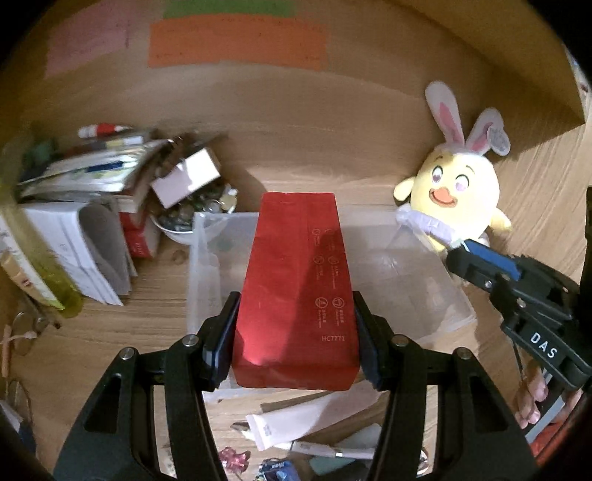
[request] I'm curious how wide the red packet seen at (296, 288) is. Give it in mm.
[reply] Close to 53 millimetres.
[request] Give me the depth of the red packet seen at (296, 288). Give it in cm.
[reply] I'd estimate 10.7 centimetres.
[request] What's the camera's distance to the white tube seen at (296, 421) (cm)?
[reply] That's 13.9 centimetres.
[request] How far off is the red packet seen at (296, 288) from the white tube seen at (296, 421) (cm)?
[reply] Around 12.7 centimetres.
